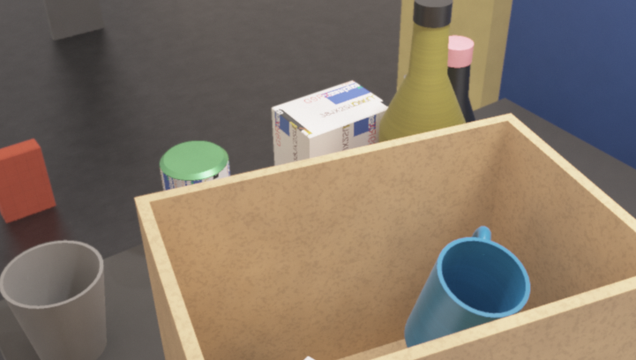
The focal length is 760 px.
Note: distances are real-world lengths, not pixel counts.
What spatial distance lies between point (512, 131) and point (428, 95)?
2.89 inches

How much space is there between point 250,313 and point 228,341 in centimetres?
3.2

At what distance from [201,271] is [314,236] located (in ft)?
0.30

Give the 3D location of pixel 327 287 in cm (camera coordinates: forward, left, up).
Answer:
(62.8, -0.8, -8.8)

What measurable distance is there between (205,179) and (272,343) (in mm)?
173

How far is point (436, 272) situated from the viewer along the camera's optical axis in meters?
0.53

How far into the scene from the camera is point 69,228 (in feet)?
7.08

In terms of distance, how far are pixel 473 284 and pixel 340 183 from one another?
0.422 ft

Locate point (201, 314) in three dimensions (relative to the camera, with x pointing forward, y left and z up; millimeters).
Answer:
(593, 91, -105)

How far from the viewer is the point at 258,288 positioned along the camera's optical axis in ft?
1.97

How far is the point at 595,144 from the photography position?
96.7 centimetres

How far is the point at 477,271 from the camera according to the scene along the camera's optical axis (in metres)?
0.57

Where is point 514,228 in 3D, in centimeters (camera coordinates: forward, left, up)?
(62.6, -16.2, -4.0)

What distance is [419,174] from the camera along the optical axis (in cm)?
59.7

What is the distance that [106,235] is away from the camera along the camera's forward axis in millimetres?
2131

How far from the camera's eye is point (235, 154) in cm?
245.5

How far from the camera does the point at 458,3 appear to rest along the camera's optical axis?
7.601 ft
